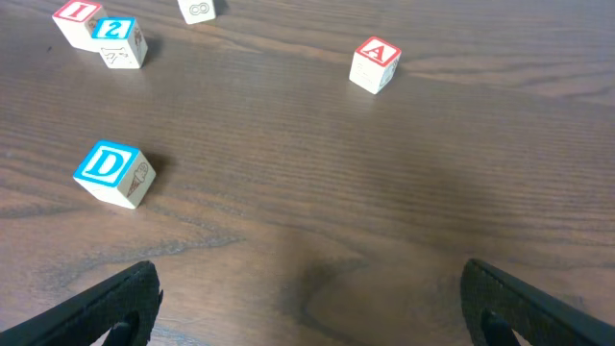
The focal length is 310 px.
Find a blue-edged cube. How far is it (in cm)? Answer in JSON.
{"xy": [118, 35], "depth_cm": 25.5}
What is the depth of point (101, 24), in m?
0.261
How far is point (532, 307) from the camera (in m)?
0.065
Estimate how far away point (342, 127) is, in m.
0.255
